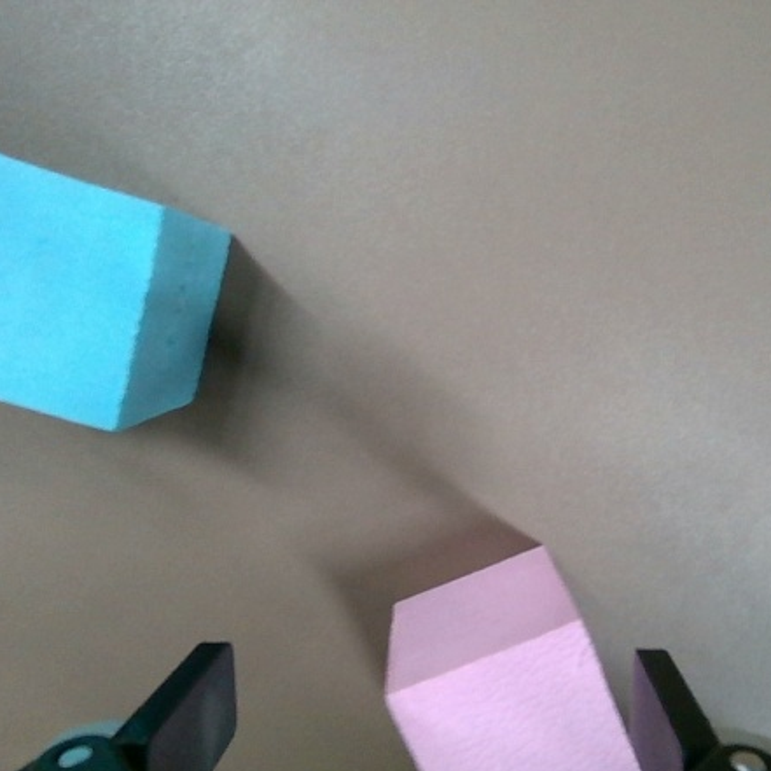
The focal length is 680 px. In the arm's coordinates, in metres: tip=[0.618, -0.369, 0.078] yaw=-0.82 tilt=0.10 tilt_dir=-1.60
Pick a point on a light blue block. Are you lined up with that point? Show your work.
Light blue block: pixel (55, 299)
Spot straight below the gripper: (433, 562)
Error right in the image ≈ -0.092 m
Error up in the image ≈ 0.094 m
Image right, in the arm's axes = (cos(yaw), sin(yaw)) = (cos(-0.82), sin(-0.82)) = (0.682, -0.731)
Image up, in the arm's axes = (-sin(yaw), cos(yaw)) = (0.731, 0.682)
Move = error right × image right + error up × image up = -0.092 × (0.682, -0.731) + 0.094 × (0.731, 0.682) = (0.006, 0.131) m
Target = tip + move = (0.618, -0.369) + (0.006, 0.131) = (0.624, -0.238) m
Distance to move = √(0.006² + 0.131²) = 0.131 m
Lined up (within 0.02 m)? 0.131 ≥ 0.02, so no
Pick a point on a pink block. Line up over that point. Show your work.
Pink block: pixel (506, 701)
Spot straight below the gripper: (433, 562)
Error right in the image ≈ 0.019 m
Error up in the image ≈ -0.019 m
Image right, in the arm's axes = (cos(yaw), sin(yaw)) = (cos(-0.82), sin(-0.82)) = (0.682, -0.731)
Image up, in the arm's axes = (-sin(yaw), cos(yaw)) = (0.731, 0.682)
Move = error right × image right + error up × image up = 0.019 × (0.682, -0.731) + (-0.019) × (0.731, 0.682) = (-0.001, -0.027) m
Target = tip + move = (0.618, -0.369) + (-0.001, -0.027) = (0.617, -0.396) m
Distance to move = √((-0.001)² + (-0.027)²) = 0.027 m
Lined up already (within 0.02 m)? 0.027 ≥ 0.02, so no
